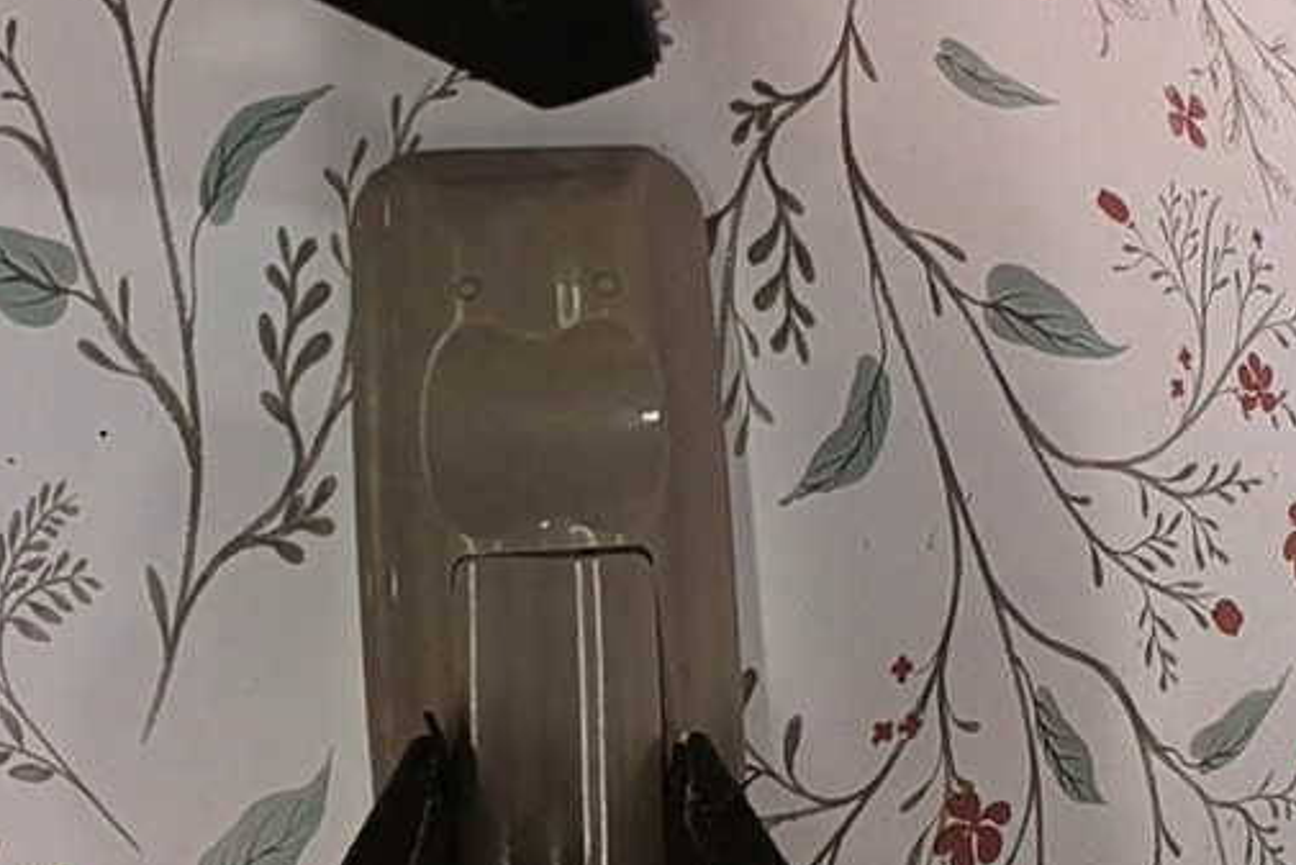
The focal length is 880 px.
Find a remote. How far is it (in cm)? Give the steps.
Pixel: (542, 458)
Opposite edges: (358, 556), (729, 539)
Size in pixels = √((729 − 358)² + (556 − 539)²) = 371 px
Physical size ≈ 4.7 cm
Depth = focal length × physical size / size in pixels = 880 × 4.7 / 371 = 11.1 cm
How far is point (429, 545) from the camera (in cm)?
10.1
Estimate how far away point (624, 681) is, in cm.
9.6
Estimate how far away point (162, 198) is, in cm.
13.0
